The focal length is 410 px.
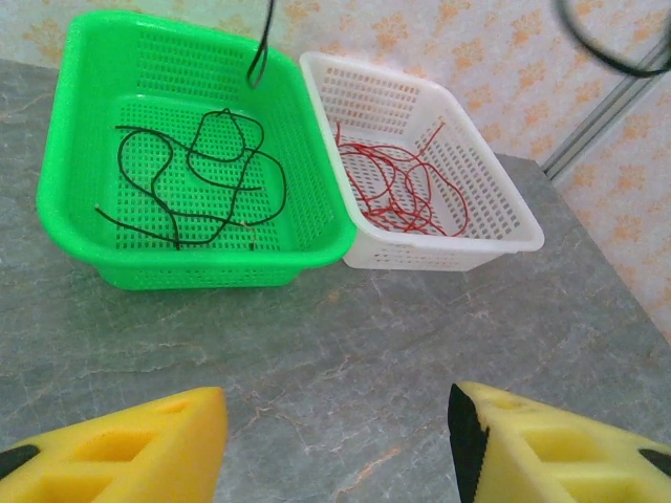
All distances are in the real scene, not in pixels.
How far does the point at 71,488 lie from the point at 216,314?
34.8 cm

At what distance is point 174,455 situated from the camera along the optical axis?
68mm

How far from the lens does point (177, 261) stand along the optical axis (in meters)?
0.308

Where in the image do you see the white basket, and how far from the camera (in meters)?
[524,236], 0.507 meters

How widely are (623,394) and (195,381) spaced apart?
1.752 feet

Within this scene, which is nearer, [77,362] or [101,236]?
[77,362]

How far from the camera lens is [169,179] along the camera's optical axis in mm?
474

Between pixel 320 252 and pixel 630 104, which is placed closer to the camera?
pixel 320 252

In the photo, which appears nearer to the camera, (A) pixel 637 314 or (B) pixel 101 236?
(B) pixel 101 236

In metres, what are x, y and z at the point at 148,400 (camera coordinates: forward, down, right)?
(0.331, 0.120, -0.147)

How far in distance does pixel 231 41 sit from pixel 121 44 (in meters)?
0.133

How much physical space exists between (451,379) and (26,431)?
1.258 ft

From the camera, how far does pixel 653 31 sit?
68.7 cm

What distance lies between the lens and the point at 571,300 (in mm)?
619

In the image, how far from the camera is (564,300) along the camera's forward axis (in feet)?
2.008

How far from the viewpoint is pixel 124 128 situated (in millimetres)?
498

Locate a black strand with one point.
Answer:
[260,46]

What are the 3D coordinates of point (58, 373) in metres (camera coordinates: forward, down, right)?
(0.321, 0.095, -0.214)

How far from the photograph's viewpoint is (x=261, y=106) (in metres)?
0.588
